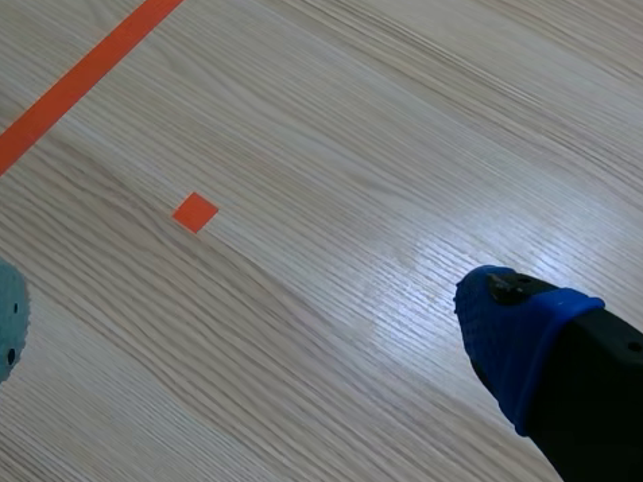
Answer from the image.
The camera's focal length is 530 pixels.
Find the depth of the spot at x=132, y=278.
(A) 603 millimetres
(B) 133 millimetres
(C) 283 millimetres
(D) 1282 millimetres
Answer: (C) 283 millimetres
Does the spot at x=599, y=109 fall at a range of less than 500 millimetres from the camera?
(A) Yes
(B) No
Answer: (A) Yes
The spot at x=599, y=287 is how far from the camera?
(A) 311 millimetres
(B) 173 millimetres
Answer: (A) 311 millimetres
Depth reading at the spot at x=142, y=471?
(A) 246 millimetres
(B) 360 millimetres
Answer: (A) 246 millimetres
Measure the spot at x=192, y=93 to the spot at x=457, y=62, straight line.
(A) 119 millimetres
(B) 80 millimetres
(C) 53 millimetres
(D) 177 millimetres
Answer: (D) 177 millimetres
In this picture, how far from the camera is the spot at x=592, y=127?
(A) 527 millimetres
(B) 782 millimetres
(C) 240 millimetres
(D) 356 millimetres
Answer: (D) 356 millimetres
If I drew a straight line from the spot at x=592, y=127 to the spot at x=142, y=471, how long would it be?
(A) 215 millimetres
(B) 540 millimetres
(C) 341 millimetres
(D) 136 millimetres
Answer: (C) 341 millimetres
